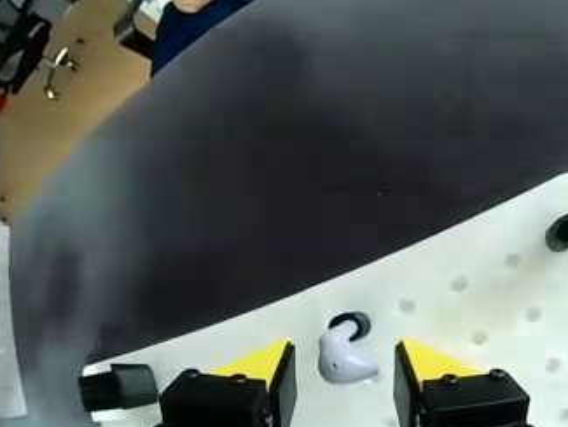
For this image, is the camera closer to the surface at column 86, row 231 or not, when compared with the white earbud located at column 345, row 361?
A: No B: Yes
A
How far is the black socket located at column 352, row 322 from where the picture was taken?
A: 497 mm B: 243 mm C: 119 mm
C
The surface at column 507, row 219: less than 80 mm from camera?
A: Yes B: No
B
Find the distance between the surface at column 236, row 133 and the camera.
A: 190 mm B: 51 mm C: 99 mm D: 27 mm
A
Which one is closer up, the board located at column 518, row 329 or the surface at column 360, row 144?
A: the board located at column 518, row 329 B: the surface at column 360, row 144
A
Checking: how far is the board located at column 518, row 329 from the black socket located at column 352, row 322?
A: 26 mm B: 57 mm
B
